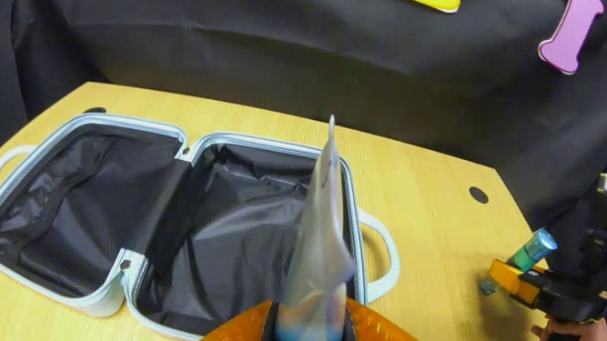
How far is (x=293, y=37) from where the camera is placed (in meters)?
0.48

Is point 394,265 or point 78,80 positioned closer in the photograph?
point 394,265

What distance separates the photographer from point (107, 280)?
0.19 m

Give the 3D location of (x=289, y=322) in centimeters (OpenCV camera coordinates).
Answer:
(-0.6, 6.9, 10.0)

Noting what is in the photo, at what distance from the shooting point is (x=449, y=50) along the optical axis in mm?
466

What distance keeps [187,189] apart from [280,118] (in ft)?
1.07

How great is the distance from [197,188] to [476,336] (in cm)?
44.6

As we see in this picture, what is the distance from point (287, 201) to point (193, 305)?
20.4 centimetres

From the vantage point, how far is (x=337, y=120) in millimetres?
617

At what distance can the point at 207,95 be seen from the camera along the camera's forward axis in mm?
585

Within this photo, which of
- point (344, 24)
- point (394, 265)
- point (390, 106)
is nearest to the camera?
point (394, 265)

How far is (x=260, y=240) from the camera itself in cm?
33.7

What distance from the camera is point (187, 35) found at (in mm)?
484

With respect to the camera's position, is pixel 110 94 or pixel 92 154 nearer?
pixel 92 154

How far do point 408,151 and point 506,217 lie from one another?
11.34 inches

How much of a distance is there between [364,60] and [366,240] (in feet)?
1.22

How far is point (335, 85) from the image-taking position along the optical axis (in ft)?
1.81

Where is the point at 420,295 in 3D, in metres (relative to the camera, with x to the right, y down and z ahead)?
(0.157, 0.191, 0.331)

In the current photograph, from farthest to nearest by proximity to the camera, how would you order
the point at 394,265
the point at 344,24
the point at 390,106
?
the point at 390,106 → the point at 344,24 → the point at 394,265

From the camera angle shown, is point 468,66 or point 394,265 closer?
point 394,265

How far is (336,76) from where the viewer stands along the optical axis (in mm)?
536

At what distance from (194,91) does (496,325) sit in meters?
0.75

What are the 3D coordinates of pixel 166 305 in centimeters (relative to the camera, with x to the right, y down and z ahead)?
(-13.5, 14.8, 23.0)
